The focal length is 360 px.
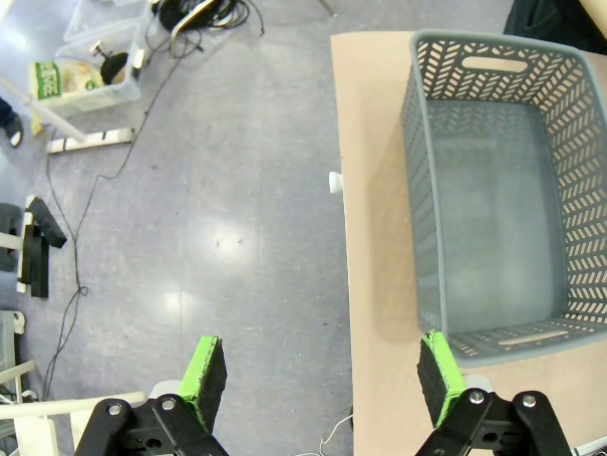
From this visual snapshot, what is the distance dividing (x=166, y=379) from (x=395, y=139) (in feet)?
4.072

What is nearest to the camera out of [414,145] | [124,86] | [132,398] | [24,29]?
[414,145]

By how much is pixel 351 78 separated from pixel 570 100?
0.908ft

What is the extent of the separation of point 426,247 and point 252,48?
55.45 inches

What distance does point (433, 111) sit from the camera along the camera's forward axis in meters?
0.411

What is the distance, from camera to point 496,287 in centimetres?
37.3

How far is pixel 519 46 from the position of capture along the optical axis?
0.983ft

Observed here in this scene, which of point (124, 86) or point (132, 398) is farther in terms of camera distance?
point (124, 86)

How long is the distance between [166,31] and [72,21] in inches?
23.12

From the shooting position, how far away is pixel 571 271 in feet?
1.163

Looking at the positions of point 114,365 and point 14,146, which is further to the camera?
point 14,146

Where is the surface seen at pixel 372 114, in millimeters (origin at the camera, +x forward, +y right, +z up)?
(420, 83, 137)

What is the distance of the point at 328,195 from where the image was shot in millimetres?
1290

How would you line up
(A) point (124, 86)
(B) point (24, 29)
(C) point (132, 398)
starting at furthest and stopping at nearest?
1. (B) point (24, 29)
2. (A) point (124, 86)
3. (C) point (132, 398)

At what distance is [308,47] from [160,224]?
942mm

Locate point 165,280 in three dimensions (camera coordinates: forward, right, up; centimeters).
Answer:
(130.0, -52.2, -19.9)

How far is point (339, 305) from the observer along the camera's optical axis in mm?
1225

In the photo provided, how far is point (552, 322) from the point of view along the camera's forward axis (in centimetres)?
33.3

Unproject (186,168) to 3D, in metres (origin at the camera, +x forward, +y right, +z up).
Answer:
(1.365, -0.459, 0.232)

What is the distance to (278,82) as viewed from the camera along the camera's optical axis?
1389 mm

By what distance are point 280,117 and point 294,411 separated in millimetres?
1090

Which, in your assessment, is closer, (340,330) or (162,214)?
(340,330)

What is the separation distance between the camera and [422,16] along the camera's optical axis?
139.2 cm
